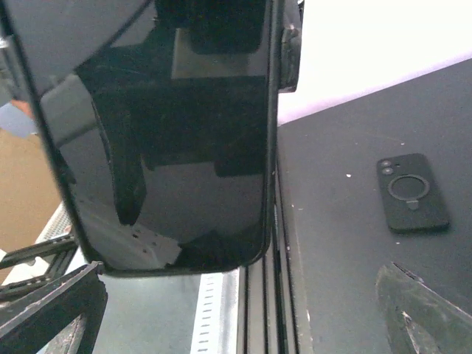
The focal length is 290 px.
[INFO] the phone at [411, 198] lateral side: right
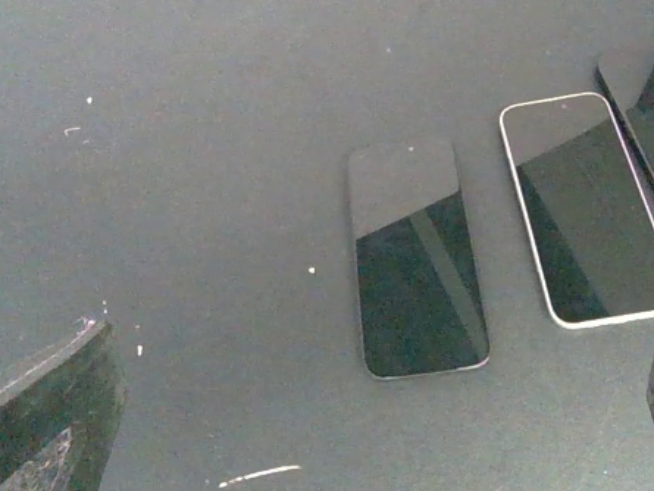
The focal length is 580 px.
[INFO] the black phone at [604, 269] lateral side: right
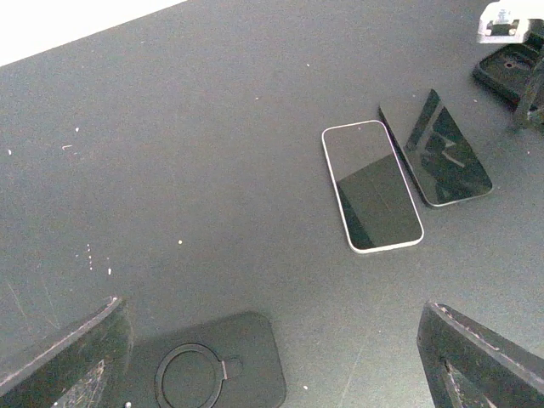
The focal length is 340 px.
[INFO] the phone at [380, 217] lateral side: right
